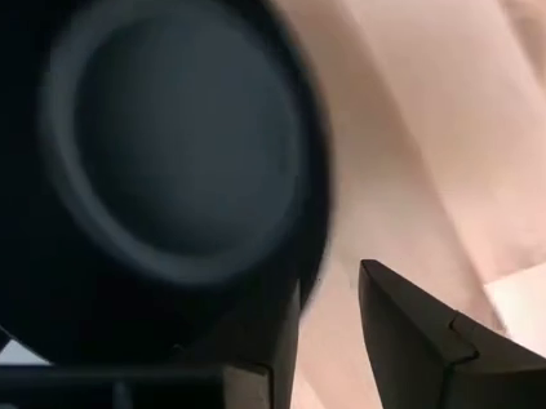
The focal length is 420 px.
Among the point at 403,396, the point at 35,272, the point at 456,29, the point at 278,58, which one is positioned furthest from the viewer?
the point at 35,272

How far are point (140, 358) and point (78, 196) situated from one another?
0.264 feet

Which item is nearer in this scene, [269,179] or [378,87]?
[378,87]

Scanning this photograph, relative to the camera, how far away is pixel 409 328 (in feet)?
0.240

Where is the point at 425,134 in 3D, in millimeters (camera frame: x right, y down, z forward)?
(54, -25, 145)

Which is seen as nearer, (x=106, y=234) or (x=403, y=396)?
(x=403, y=396)

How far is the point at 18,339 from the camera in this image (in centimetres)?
16.4

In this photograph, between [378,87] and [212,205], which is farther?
[212,205]

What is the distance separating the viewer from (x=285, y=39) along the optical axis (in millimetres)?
150

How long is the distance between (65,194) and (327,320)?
5.22 inches

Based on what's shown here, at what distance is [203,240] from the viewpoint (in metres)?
0.189

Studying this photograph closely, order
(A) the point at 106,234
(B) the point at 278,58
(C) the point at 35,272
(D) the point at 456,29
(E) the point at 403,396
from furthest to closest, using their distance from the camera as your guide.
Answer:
(A) the point at 106,234
(C) the point at 35,272
(B) the point at 278,58
(D) the point at 456,29
(E) the point at 403,396

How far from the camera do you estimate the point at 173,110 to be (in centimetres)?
17.4

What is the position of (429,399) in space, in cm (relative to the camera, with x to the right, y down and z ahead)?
(2.5, 3.1, 6.6)

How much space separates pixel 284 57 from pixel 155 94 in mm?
58

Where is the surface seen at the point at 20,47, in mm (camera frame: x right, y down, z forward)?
(-98, -61, 167)

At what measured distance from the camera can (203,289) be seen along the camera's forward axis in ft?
0.629

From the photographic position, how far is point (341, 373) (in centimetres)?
18.8

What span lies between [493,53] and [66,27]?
0.524ft

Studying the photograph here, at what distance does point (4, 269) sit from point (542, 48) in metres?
0.213

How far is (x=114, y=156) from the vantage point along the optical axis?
19.1 cm

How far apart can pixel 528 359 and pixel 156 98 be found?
0.521 feet

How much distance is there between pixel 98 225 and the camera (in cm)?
20.1
